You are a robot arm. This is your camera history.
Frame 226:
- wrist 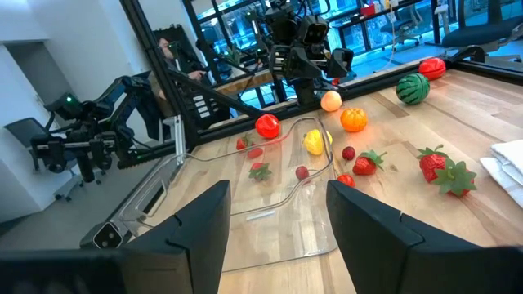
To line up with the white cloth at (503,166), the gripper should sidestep right.
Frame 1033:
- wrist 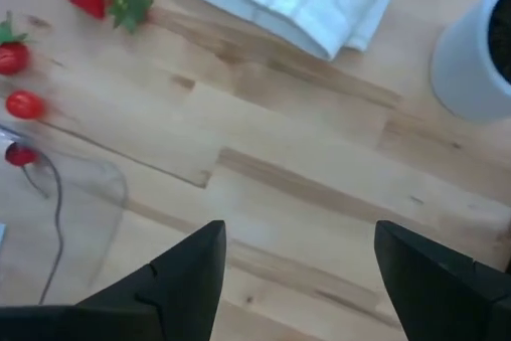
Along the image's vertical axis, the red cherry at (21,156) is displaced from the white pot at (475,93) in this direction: down.
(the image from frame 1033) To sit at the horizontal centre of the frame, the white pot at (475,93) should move left.
